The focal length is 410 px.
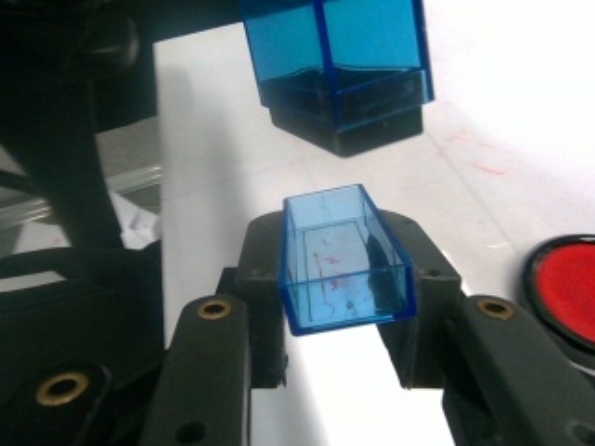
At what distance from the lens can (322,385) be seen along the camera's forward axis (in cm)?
19.2

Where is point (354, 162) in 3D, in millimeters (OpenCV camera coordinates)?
(40, -43, 285)

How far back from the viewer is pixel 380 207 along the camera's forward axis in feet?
0.840

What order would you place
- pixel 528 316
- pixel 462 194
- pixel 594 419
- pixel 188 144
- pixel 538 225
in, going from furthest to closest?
pixel 188 144 > pixel 462 194 > pixel 538 225 > pixel 528 316 > pixel 594 419

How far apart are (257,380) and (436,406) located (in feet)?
0.426

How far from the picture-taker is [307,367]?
0.198 m

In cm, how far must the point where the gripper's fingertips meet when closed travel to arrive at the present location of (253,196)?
17.1

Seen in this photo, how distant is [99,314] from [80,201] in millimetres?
205

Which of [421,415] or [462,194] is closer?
[421,415]

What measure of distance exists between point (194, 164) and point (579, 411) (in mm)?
290

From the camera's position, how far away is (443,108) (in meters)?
0.308

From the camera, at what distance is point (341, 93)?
0.086m

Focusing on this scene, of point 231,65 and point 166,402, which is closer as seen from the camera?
point 166,402

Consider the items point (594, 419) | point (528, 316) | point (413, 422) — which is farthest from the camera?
point (413, 422)

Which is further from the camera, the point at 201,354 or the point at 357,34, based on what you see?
the point at 357,34

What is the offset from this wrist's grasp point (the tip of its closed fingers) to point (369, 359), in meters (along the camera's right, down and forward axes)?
(0.027, 0.060, 0.084)

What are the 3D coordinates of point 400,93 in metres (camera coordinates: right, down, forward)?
(0.022, -0.028, 0.086)

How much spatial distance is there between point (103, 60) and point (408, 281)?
1.082 feet

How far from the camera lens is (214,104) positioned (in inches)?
13.91

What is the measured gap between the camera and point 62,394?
0.186 feet

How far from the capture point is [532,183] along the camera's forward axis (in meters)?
0.251

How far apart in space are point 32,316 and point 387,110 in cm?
24.9

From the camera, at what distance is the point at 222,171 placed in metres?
0.298

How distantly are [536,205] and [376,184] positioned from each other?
0.312 feet

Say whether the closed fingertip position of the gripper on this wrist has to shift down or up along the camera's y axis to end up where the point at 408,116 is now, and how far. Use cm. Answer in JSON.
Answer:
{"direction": "up", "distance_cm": 3.0}

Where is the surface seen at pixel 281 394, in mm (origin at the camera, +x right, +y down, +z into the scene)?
(-8, 82, 191)

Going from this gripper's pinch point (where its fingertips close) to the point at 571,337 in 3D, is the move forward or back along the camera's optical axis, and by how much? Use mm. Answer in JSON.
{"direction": "forward", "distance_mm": 64}
